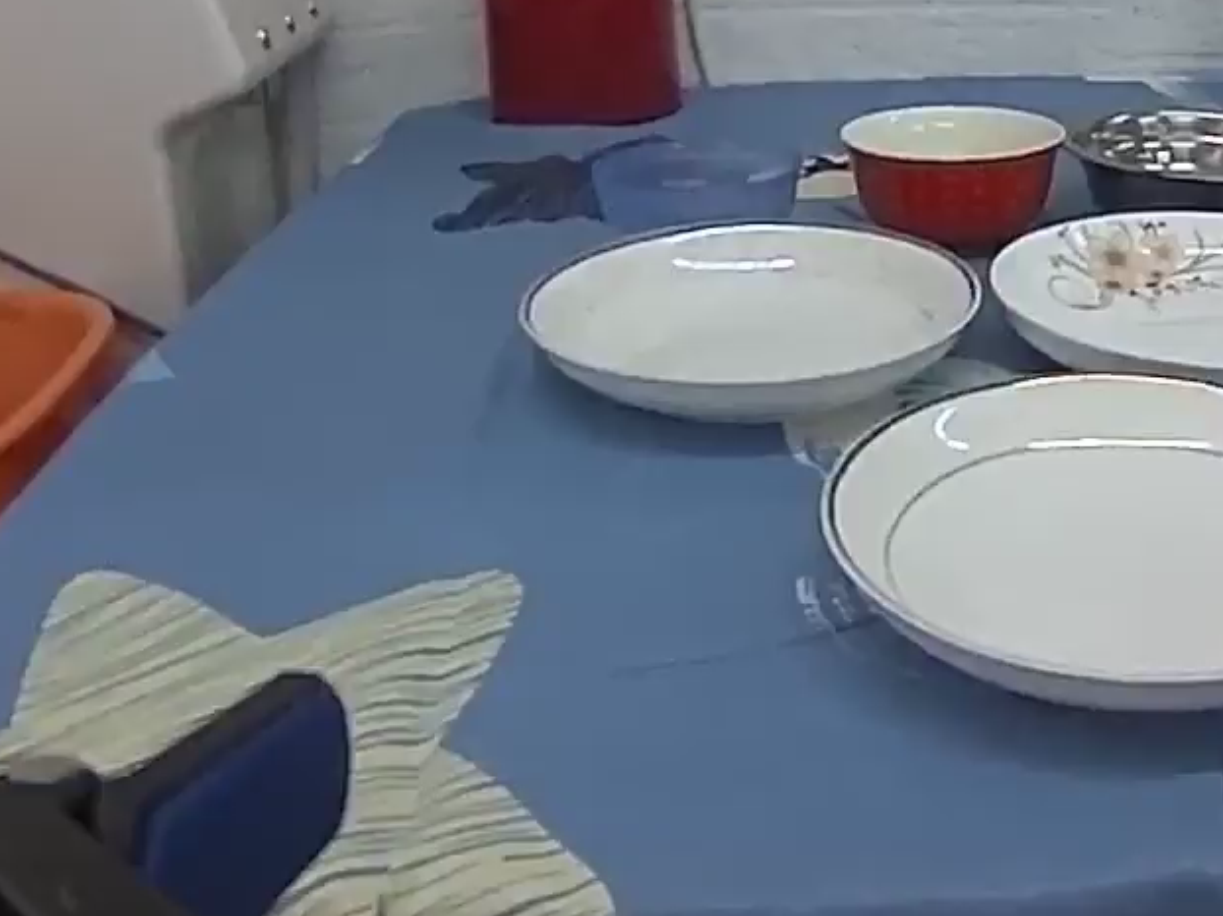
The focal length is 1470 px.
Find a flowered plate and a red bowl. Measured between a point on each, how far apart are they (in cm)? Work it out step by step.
Flowered plate: pixel (1220, 301), depth ≈ 60.4 cm
Red bowl: pixel (954, 173), depth ≈ 65.5 cm
Difference in the image plane ≈ 12.3 cm
Depth difference = 65.5 − 60.4 = 5.1 cm
Distance = √(difference in the image plane² + depth difference²) = √(12.3² + 5.1²) = 13.3 cm
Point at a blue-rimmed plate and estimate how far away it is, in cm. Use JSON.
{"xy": [1141, 537], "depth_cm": 42.1}
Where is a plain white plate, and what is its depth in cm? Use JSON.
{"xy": [748, 321], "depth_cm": 59.0}
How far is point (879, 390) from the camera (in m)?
0.509
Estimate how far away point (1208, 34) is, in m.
1.102
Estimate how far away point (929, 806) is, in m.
0.324
